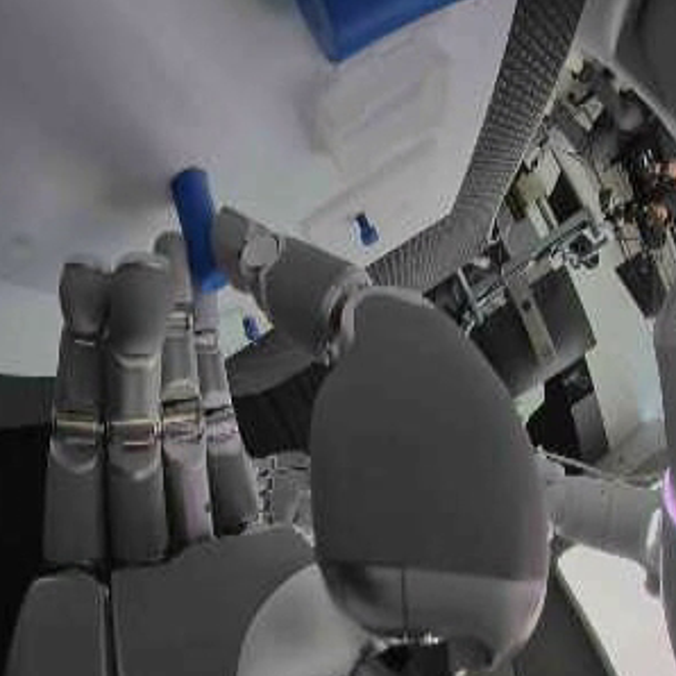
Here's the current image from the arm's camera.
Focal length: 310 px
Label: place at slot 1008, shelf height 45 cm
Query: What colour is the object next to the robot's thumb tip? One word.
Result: Blue
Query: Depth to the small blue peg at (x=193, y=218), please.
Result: about 0.103m
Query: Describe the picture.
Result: A grey robotic hand holds its thumb and fingers around a small cylinder above a pale surface, with a cluttered room in the background.
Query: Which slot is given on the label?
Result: The label gives slot 1008.
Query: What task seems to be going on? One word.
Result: Grasping
